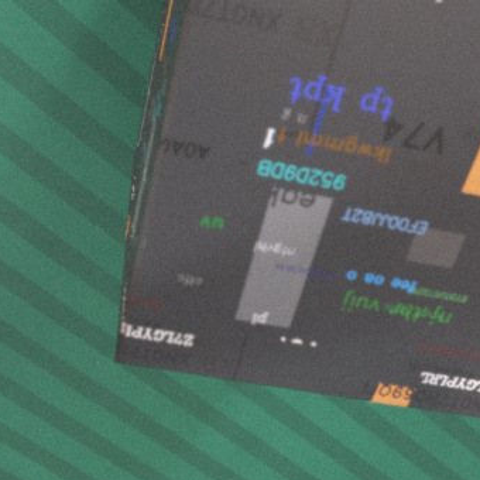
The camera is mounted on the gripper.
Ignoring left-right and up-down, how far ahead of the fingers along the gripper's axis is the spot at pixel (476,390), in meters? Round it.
0.02 meters
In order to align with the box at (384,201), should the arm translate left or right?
right
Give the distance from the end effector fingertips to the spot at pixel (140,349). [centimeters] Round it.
2 centimeters
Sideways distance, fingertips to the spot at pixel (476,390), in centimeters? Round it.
right 4 centimeters
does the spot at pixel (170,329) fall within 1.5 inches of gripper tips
yes
